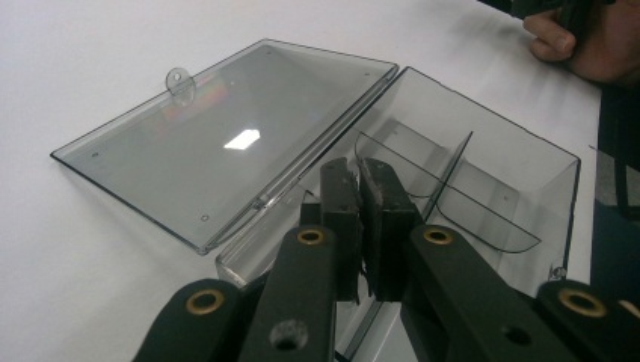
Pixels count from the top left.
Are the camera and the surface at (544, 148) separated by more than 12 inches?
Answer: No
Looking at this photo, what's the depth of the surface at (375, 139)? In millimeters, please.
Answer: 239 millimeters
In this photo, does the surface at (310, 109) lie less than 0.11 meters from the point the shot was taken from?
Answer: No
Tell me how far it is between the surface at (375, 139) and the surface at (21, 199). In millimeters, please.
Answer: 209 millimeters
